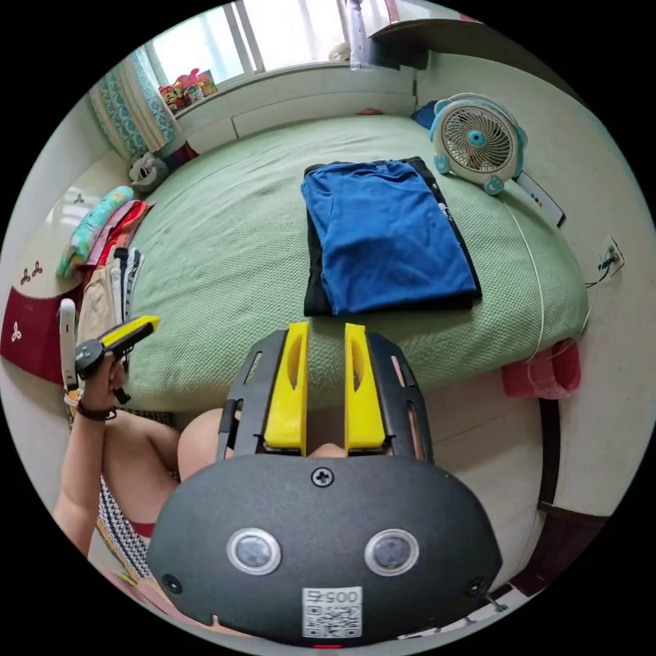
- How far from the camera would you say the green textured bedspread seen at <233, 253> is? Answer in centimetres. Digits only.
= 33.9
- What's the camera's distance to the surface at <281, 217>? Answer in centimetres. Digits only.
= 35.0
- At what distance from the camera does the folded black garment seen at <316, 290> appear? Answer in centimetres. Digits only.
= 24.8
- how far away is the surface at <408, 328> from the camera in this shot
Answer in centimetres. Digits only.
= 24.9
